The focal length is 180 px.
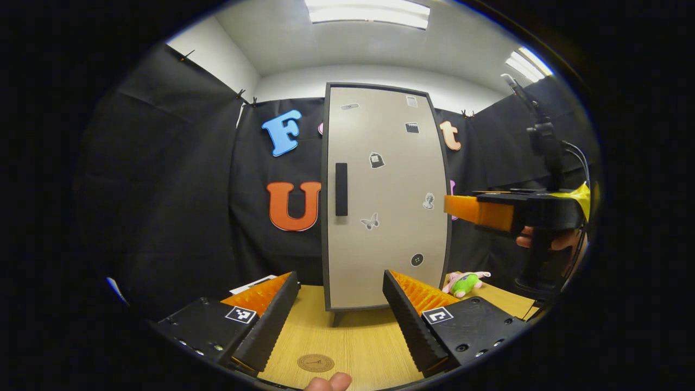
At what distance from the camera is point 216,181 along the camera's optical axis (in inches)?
28.71

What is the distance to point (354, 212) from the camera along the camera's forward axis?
439 millimetres

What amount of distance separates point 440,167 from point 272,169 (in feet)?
2.651

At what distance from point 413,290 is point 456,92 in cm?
205.0

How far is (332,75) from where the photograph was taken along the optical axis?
4.363 feet

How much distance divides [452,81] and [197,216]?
252.9cm

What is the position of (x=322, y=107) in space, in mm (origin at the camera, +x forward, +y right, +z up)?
(981, -148, 660)

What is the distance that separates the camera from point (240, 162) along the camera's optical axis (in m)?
0.851

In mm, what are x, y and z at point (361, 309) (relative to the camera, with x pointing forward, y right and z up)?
(405, 47, -369)

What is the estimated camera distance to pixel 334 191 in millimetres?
439

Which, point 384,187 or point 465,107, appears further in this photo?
point 465,107

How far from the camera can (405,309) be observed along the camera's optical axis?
0.087 meters

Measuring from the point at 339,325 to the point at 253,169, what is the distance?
3.100 ft

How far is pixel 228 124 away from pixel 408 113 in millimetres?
974

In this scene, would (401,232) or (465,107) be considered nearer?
(401,232)

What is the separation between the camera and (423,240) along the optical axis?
17.38 inches

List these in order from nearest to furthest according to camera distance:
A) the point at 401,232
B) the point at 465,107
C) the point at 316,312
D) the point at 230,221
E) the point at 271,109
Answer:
the point at 401,232 → the point at 316,312 → the point at 230,221 → the point at 271,109 → the point at 465,107

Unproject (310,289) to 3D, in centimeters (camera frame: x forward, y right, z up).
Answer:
(74.4, -17.3, -52.2)

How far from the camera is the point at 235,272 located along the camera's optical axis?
0.733 meters

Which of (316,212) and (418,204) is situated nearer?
(418,204)

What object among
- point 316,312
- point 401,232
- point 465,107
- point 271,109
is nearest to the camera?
point 401,232

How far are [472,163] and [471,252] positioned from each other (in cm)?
68.5

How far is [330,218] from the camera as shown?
434mm
